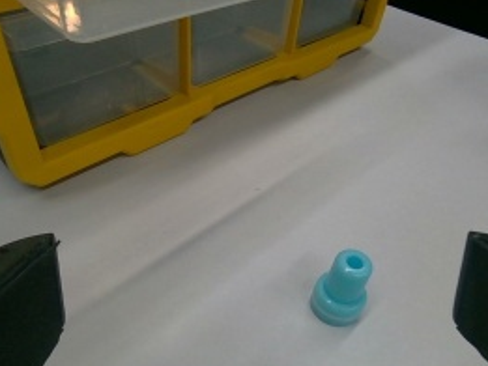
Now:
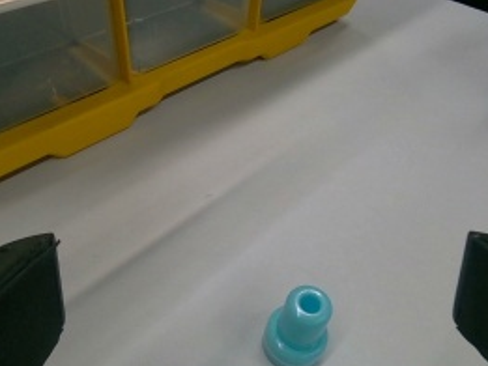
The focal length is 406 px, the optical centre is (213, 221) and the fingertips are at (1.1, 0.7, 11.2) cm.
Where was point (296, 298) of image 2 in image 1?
[342, 258]
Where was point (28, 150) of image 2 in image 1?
[107, 146]
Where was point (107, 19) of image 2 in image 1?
[173, 41]
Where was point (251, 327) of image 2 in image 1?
[299, 292]
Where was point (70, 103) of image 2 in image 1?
[139, 110]
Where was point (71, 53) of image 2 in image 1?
[136, 69]
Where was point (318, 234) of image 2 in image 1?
[353, 221]
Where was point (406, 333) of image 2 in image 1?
[432, 300]
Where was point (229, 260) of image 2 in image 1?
[277, 239]
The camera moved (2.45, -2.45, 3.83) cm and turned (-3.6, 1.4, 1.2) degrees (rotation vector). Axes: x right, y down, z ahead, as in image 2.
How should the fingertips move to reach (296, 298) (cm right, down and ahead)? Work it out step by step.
In image 1: (342, 258)
Lens distortion: small
Without the rotation = (342, 258) rotated by (3.6, -1.4, -1.2) degrees = (331, 230)
Shift in y = 230 - 298 = -68 px
Pixels from centre = 230 - 221 = 9 px
Depth = (focal length * move down - pixels from centre * move ahead) / shift = (406 * (-2.45) - 9 * 3.83) / (-68) = (-994.7 - 34.47) / (-68) = -1029.17 / (-68) = 15.1 cm
Right of the camera = (x - centre x) * depth / focal length = (296 - 213) * 15.1 / 406 = 3.1 cm
Down from the camera = (y - centre y) * depth / focal length = (298 - 221) * 15.1 / 406 = 2.9 cm
Offset = (right, down, depth) - fingertips = (3.1, 2.9, 15.1) - (1.1, 0.7, 11.2) = (2.0, 2.2, 3.9) cm
Between the fingers? no
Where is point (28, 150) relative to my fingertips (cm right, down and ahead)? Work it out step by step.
In image 1: (107, 146)
Lens distortion: small
Without the rotation = (107, 146) rotated by (3.6, -1.4, -1.2) degrees = (93, 121)
Shift in x = 93 - 28 = 65 px
Pixels from centre = 93 - 213 = -120 px
Depth = (focal length * move right - pixels from centre * move ahead) / shift = (406 * 2.45 - (-120) * 3.83) / 65 = (994.7 - (-459.6)) / 65 = 1454.3 / 65 = 22.4 cm
Right of the camera = (x - centre x) * depth / focal length = (28 - 213) * 22.4 / 406 = -10.2 cm
Down from the camera = (y - centre y) * depth / focal length = (150 - 221) * 22.4 / 406 = -3.9 cm
Offset = (right, down, depth) - fingertips = (-10.2, -3.9, 22.4) - (1.1, 0.7, 11.2) = (-11.3, -4.6, 11.2) cm
Between the fingers? no
